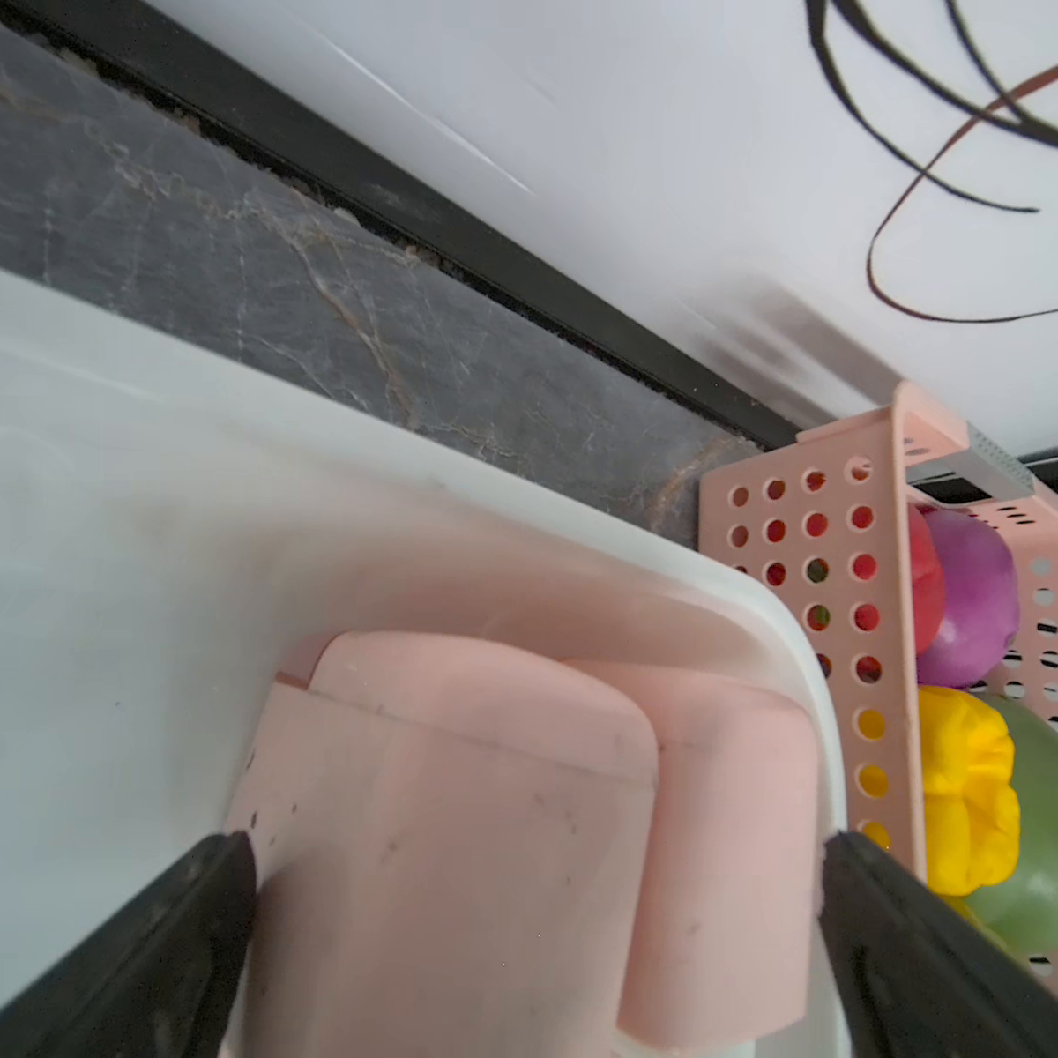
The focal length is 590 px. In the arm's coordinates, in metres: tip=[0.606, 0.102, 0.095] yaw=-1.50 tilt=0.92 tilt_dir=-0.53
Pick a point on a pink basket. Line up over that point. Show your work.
Pink basket: at (804, 512)
Going straight down, the gripper lands at: (540, 863)
Error right in the picture ≈ 0.131 m
Error up in the picture ≈ 0.082 m
Picture right, in the arm's axes = (cos(yaw), sin(yaw)) = (cos(-1.50), sin(-1.50)) = (0.071, -0.997)
Picture up, in the arm's axes = (-sin(yaw), cos(yaw)) = (0.997, 0.071)
Move = error right × picture right + error up × picture up = 0.131 × (0.071, -0.997) + 0.082 × (0.997, 0.071) = (0.091, -0.125) m
New position = tip + move = (0.606, 0.102) + (0.091, -0.125) = (0.697, -0.023) m
Length of the move = √(0.091² + (-0.125)²) = 0.155 m
Lined up to begin with (within 0.02 m)? 0.155 ≥ 0.02, so no
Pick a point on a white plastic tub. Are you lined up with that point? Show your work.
White plastic tub: at (40, 523)
Going straight down, the gripper lands at: (540, 863)
Error right in the picture ≈ -0.074 m
Error up in the picture ≈ 0.053 m
Picture right, in the arm's axes = (cos(yaw), sin(yaw)) = (cos(-1.50), sin(-1.50)) = (0.071, -0.997)
Picture up, in the arm's axes = (-sin(yaw), cos(yaw)) = (0.997, 0.071)
Move = error right × picture right + error up × picture up = -0.074 × (0.071, -0.997) + 0.053 × (0.997, 0.071) = (0.048, 0.078) m
New position = tip + move = (0.606, 0.102) + (0.048, 0.078) = (0.654, 0.180) m
Length of the move = √(0.048² + 0.078²) = 0.092 m
Lined up (within 0.02 m)? 0.092 ≥ 0.02, so no
